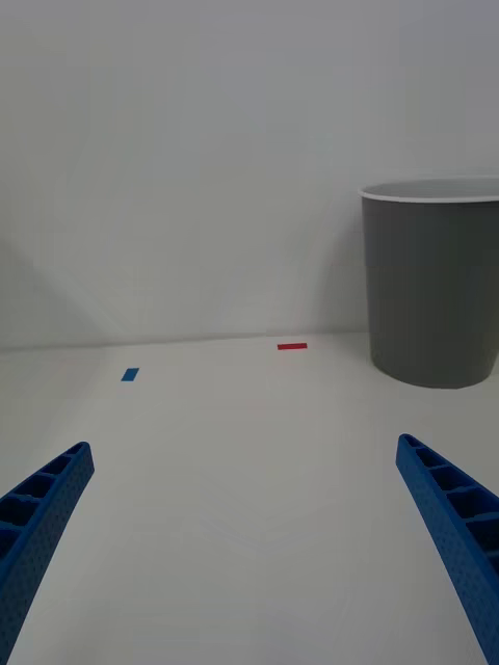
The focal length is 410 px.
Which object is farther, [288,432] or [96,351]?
[96,351]

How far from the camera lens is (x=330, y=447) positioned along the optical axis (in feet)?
1.393

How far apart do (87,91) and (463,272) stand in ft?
1.691

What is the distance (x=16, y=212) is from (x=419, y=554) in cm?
65.8

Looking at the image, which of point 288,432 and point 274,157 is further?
point 274,157

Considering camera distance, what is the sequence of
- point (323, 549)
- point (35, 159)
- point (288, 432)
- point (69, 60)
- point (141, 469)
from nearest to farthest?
point (323, 549) < point (141, 469) < point (288, 432) < point (69, 60) < point (35, 159)

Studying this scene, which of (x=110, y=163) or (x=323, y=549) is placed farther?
(x=110, y=163)

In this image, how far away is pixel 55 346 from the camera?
0.691m

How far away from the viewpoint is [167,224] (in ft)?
1.980

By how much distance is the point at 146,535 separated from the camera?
1.127ft

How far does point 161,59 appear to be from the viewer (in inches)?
20.28

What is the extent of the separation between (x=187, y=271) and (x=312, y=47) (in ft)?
1.115

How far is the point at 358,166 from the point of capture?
0.565 meters

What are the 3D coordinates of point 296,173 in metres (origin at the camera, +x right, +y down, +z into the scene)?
(0.068, -0.226, 0.570)

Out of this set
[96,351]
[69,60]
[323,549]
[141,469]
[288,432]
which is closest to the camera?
[323,549]

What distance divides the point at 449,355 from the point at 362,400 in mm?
114

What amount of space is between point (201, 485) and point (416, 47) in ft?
1.896

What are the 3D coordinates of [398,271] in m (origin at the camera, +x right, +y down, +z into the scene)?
(0.170, -0.071, 0.459)

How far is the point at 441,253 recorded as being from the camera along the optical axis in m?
0.421

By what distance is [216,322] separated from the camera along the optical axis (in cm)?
66.7

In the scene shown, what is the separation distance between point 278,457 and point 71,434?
24.5 cm

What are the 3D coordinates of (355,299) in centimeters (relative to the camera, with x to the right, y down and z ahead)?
(17.0, -5.5, 64.7)

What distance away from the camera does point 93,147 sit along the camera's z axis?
22.06 inches
